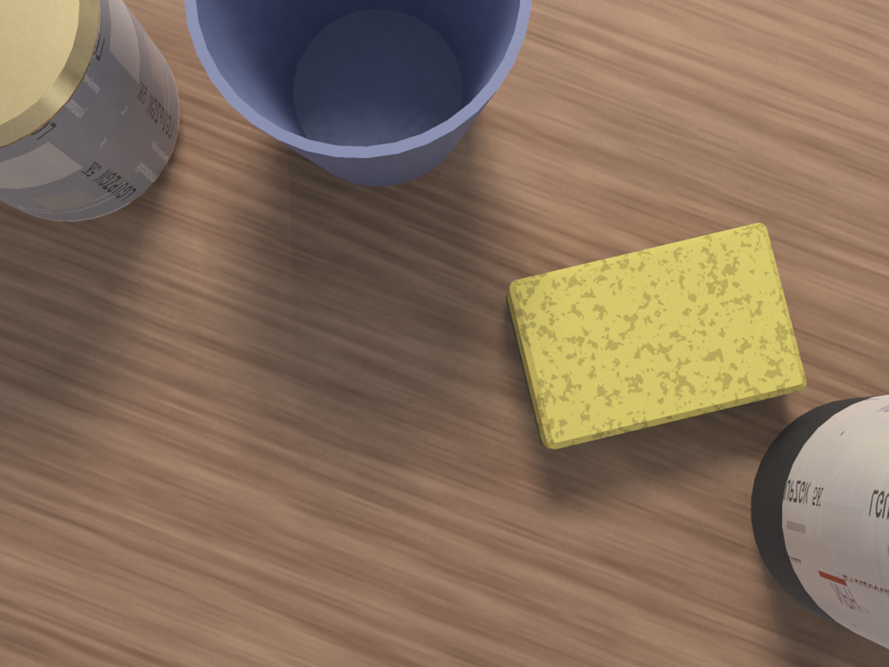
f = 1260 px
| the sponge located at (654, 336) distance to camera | 0.400 m. |
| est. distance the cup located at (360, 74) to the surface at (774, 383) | 0.173 m. |
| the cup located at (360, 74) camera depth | 0.432 m. |
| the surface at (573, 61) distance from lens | 0.437 m. |
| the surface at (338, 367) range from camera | 0.428 m. |
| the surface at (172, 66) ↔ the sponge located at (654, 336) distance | 0.189 m. |
